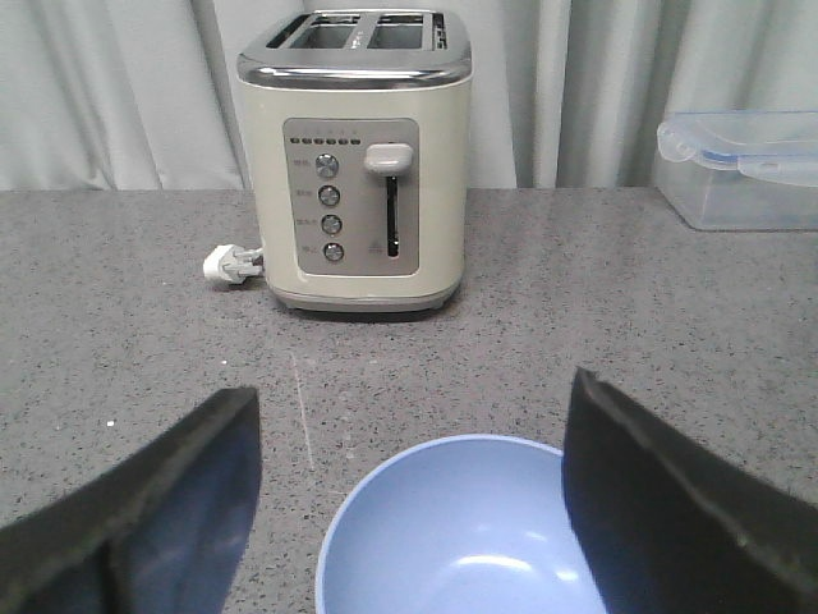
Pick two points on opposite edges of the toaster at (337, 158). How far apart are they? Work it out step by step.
Real span: about 13.8 cm
Edge pixels: (250, 155), (465, 164)
Span in pixels = sqrt((465 - 250)^2 + (164 - 155)^2) = 215 px
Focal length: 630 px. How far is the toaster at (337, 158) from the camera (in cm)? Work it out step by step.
Depth = focal length * real span / span in pixels = 630 * 13.8 / 215 = 40.4 cm
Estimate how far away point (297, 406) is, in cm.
38.8
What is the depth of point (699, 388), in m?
0.398
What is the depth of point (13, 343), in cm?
44.6
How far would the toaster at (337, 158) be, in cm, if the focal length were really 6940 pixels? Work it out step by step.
Depth = focal length * real span / span in pixels = 6940 * 13.8 / 215 = 445.5 cm
